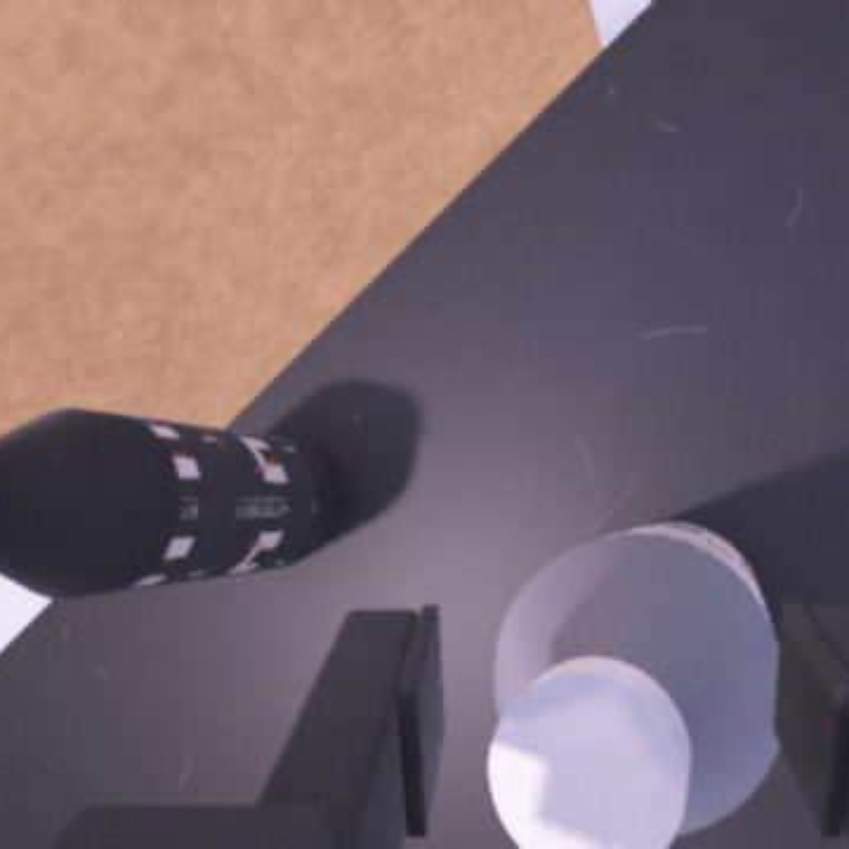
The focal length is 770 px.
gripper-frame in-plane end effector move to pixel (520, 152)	Left by 18 millimetres, then up by 94 millimetres.
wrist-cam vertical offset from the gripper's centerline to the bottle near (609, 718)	Down by 8 millimetres.
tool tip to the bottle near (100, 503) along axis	112 millimetres.
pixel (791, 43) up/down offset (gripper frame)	Up by 135 millimetres.
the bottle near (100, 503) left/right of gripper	Left.
